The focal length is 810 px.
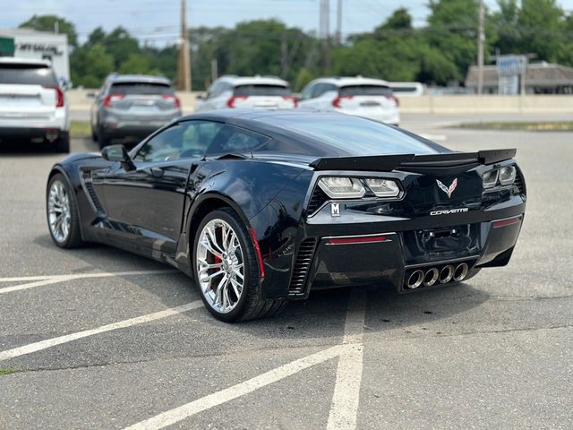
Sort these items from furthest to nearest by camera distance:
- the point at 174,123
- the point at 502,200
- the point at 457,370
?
the point at 174,123
the point at 502,200
the point at 457,370

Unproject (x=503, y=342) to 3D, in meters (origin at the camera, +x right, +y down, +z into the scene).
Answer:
(1.27, 0.75, 4.77)

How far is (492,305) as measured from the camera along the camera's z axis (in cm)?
557

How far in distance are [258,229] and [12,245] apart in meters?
3.72

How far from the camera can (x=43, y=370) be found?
427cm

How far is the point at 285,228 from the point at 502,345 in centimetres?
143

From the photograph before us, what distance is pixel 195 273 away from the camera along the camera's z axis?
216 inches

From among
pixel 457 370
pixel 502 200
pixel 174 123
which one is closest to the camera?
pixel 457 370

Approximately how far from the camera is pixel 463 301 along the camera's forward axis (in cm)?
566

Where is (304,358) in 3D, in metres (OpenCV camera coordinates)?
(0.10, 0.79, 4.46)

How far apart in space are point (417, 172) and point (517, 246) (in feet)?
10.1

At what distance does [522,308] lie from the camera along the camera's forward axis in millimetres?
5480

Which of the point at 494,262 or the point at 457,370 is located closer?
the point at 457,370

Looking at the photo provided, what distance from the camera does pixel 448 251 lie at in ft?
16.3

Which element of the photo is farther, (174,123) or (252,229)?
(174,123)

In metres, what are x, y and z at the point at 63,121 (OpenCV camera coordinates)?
(-4.28, -1.79, 15.59)

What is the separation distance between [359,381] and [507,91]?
70844mm

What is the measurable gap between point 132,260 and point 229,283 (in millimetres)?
2102

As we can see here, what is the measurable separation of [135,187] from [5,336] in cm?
187

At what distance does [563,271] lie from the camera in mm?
6543

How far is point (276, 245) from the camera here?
4.71 meters

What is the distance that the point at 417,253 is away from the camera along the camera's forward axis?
4832mm

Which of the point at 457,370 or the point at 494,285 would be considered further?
the point at 494,285
